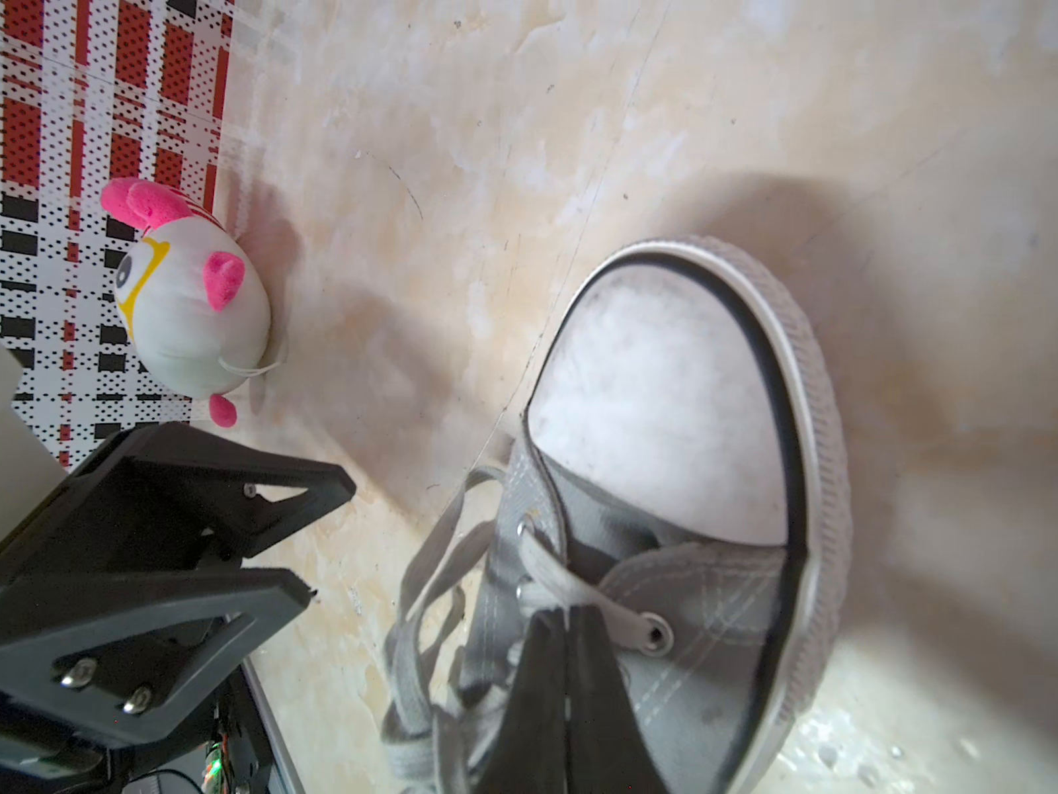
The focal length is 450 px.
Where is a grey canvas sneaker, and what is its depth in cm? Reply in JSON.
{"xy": [674, 514], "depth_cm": 9.5}
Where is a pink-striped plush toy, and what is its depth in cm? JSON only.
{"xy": [189, 293], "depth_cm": 29.9}
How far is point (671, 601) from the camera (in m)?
0.095
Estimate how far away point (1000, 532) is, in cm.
9.0
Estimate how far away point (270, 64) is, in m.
0.379
